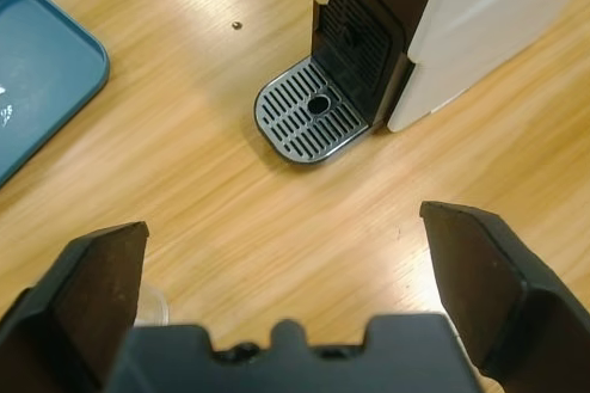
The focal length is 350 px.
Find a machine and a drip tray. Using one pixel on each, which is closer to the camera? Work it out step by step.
Machine: pixel (417, 16), depth ≈ 18.3 cm
Drip tray: pixel (306, 117), depth ≈ 29.6 cm
Depths: 18.3 < 29.6
Closer: machine
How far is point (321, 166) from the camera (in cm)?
31.2
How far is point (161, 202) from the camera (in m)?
0.310
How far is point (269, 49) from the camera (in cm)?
33.4
